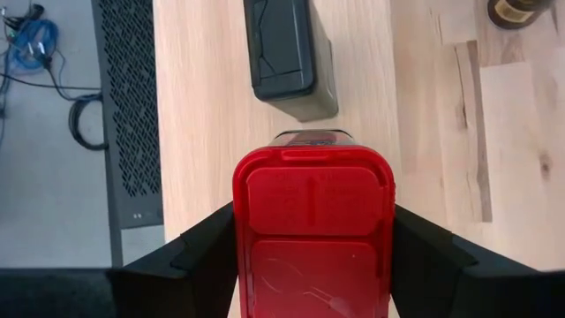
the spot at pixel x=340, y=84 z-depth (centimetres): 20.4
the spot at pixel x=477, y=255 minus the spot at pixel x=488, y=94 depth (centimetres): -24.0
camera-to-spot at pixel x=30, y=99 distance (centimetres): 150.8
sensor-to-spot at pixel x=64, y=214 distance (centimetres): 144.3
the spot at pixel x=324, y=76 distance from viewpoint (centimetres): 15.0
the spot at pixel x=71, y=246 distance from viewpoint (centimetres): 143.3
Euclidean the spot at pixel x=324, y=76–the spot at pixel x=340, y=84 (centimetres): 5.9
